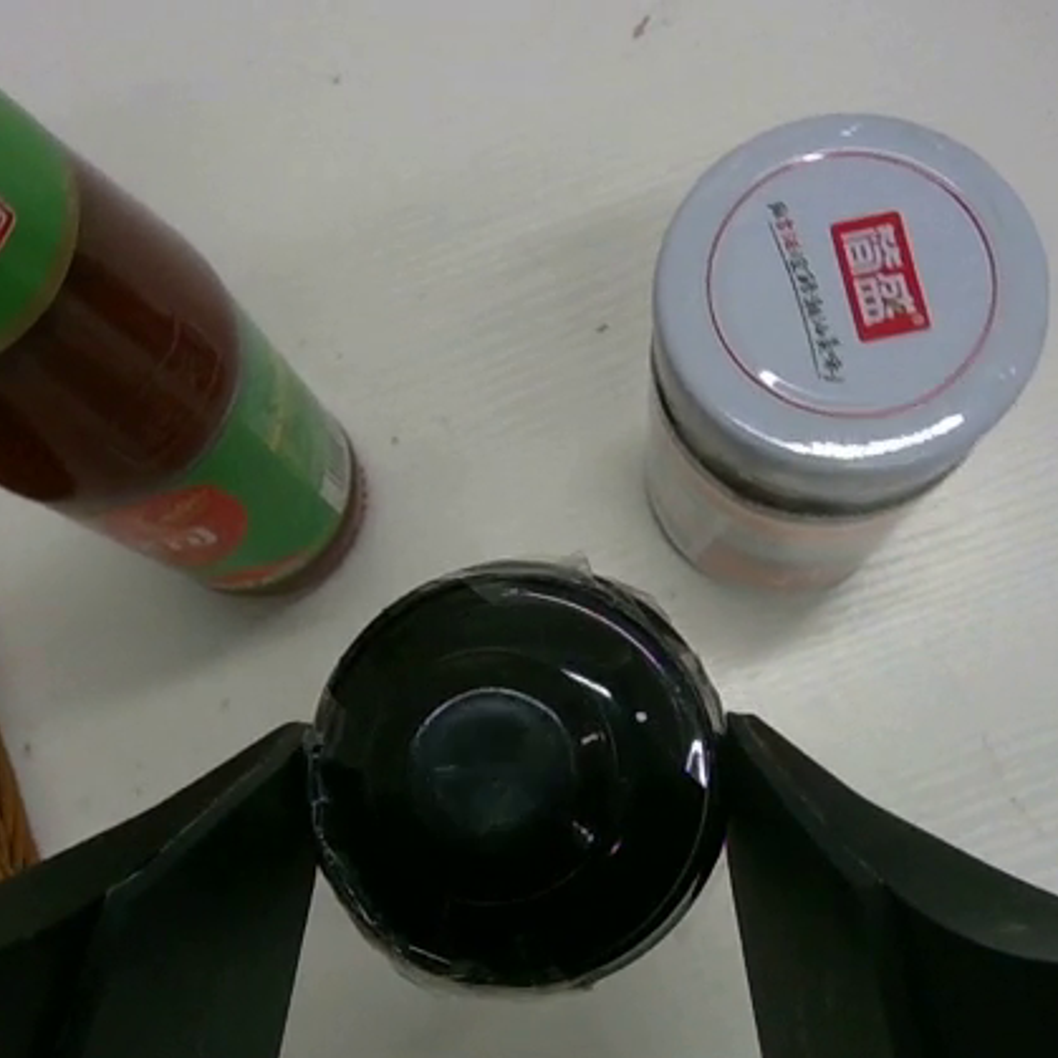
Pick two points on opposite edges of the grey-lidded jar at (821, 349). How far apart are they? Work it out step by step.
Actual size ≈ 5.9 cm
Endpoints: (653, 345), (1042, 355)
Size in pixels = √((1042 − 653)² + (355 − 345)²) = 389 px
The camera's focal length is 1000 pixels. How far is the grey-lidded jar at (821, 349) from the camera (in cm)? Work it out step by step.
Depth = focal length × actual size ÷ size in pixels = 1000 × 5.9 ÷ 389 = 15.2 cm
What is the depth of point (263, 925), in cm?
11.7
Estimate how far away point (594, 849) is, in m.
0.119
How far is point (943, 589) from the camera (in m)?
0.239
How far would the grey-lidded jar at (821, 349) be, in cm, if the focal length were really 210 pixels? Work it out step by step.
Depth = focal length × actual size ÷ size in pixels = 210 × 5.9 ÷ 389 = 3.2 cm
